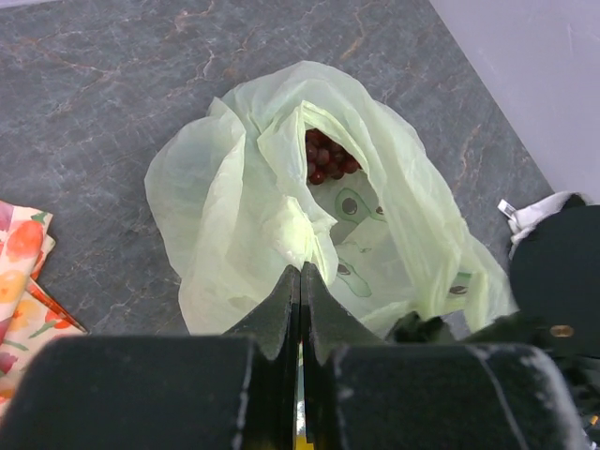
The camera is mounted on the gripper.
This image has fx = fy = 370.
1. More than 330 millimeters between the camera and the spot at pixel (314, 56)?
yes
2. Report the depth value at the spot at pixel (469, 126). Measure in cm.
64.2 centimeters
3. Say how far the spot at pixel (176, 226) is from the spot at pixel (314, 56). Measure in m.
0.334 meters
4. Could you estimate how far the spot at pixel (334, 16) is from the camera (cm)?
57.6 centimeters
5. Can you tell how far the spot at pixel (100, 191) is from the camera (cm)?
36.2 centimeters
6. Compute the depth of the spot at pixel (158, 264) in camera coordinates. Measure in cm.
36.6 centimeters
